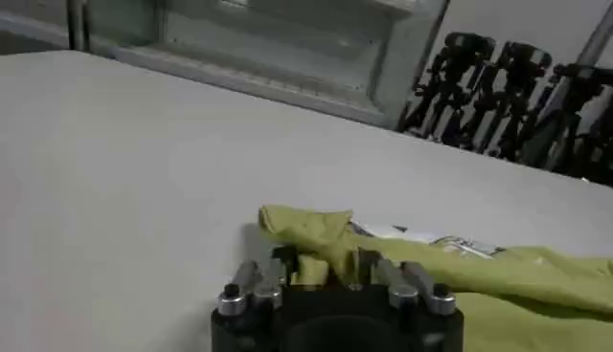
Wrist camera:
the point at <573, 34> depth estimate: 1.56 meters
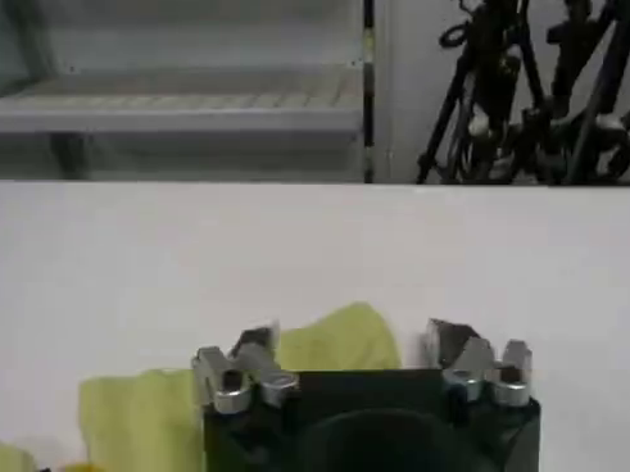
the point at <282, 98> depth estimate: 0.90 meters
